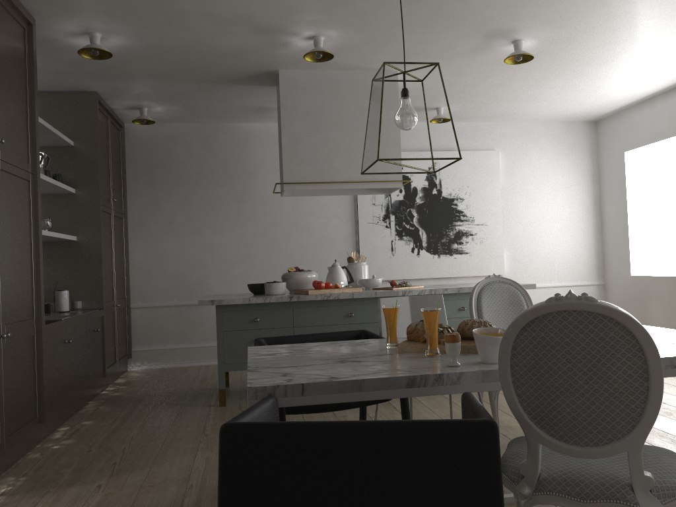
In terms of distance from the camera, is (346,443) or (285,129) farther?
(285,129)

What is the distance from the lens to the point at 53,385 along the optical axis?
11.2 feet

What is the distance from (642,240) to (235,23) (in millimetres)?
4629

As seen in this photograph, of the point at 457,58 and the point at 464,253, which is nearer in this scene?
the point at 457,58

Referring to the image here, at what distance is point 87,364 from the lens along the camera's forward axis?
162 inches

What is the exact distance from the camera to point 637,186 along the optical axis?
19.6 feet

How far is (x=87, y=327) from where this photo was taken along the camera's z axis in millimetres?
4163

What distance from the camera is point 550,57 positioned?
14.1 feet

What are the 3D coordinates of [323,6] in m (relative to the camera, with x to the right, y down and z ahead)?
(-0.08, -1.39, 3.31)

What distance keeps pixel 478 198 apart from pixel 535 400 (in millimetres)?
4915

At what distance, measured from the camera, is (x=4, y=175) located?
2.88 metres

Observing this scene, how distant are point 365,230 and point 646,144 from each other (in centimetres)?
283

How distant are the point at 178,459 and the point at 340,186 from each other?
7.48 feet

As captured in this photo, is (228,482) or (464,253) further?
(464,253)

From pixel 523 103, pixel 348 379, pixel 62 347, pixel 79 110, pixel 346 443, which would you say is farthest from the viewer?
pixel 523 103

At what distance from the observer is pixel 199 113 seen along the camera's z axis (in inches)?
213

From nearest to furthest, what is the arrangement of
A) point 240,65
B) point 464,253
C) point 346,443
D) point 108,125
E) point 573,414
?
1. point 346,443
2. point 573,414
3. point 240,65
4. point 108,125
5. point 464,253

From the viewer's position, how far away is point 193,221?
5.74 metres

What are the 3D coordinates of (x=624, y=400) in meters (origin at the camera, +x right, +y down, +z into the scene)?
(0.65, 0.34, 1.34)

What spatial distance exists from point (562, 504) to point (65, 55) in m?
3.89

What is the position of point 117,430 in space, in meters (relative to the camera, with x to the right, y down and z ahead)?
(-1.29, 1.04, 3.42)

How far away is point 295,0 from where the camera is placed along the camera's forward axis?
3209 mm

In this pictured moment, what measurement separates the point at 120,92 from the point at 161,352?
2.44m
